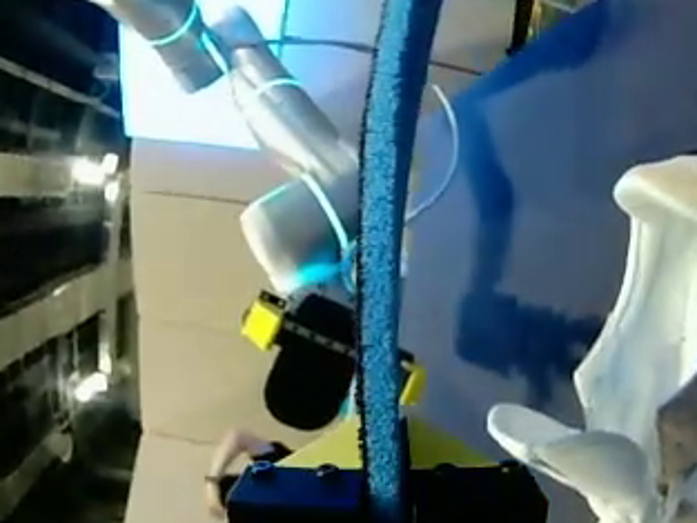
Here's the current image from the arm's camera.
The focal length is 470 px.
Tell me the distance between the camera and the spot at (21, 285). Report lengths in meters. Return JSON.
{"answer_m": 4.28}
Measure how much further back the spot at (450, 34) is relative to the spot at (548, 230). Report lengths in meters. Return JSON.
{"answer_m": 1.62}
Can you tell how far the spot at (241, 161) is from the camera in meters? Return JSON.
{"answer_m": 2.19}
Find the depth of the spot at (85, 283). Report lengths in meters. Return JSON.
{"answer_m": 5.44}
